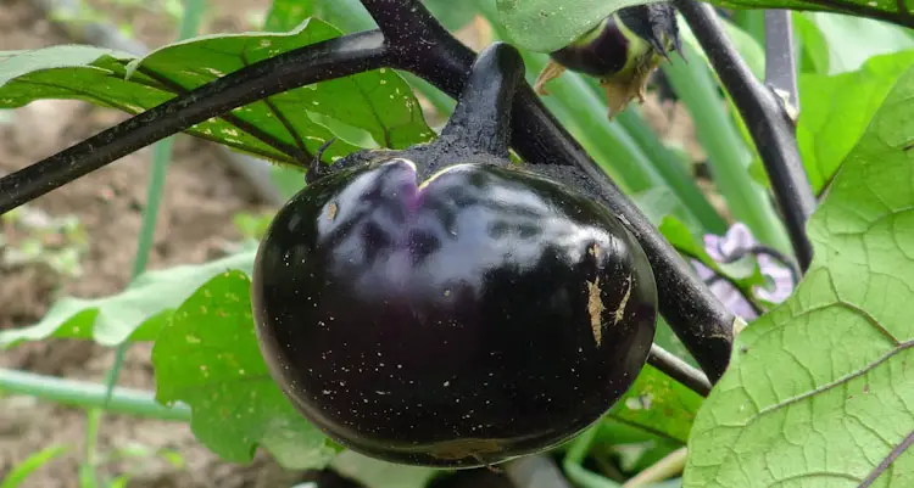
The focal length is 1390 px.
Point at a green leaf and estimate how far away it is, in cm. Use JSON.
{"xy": [230, 380], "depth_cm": 51.2}
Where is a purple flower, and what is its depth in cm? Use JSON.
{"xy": [765, 265], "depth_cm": 55.5}
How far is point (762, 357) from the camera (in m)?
0.339
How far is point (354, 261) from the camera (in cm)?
31.4
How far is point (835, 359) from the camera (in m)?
0.338
